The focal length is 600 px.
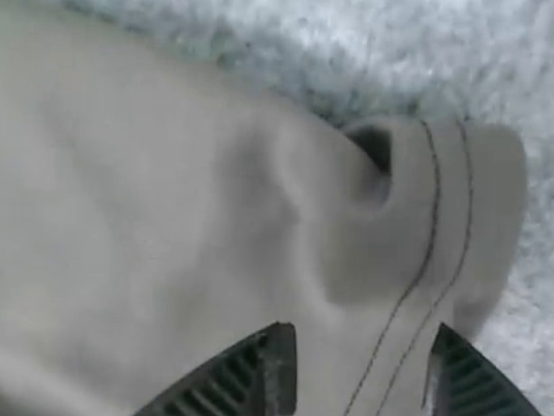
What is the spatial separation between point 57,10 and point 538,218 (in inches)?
4.39

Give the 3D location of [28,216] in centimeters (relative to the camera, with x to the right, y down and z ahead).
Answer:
(-5.3, 0.2, 13.8)

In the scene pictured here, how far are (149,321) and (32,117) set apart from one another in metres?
0.050

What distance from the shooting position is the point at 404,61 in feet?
0.419

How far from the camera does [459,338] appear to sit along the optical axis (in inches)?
4.75

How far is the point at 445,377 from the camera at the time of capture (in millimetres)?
109

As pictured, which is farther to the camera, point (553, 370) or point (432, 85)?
point (553, 370)

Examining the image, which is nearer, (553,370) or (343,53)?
(343,53)

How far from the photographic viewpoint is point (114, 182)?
0.132 m

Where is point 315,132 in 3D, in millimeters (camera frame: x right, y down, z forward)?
(7, -15, 118)

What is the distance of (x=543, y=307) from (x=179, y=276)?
88mm

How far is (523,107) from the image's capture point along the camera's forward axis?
5.03 inches

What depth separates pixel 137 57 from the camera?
0.405 feet

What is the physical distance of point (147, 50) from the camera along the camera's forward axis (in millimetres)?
124

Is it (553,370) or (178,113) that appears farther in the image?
(553,370)

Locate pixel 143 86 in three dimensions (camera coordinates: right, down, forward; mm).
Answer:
(-26, -24, 124)

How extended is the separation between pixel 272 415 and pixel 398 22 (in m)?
0.084

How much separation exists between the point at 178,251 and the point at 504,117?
0.077 m

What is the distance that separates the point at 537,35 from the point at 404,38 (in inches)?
1.07

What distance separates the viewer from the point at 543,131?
0.423ft

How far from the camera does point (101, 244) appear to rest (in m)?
0.137
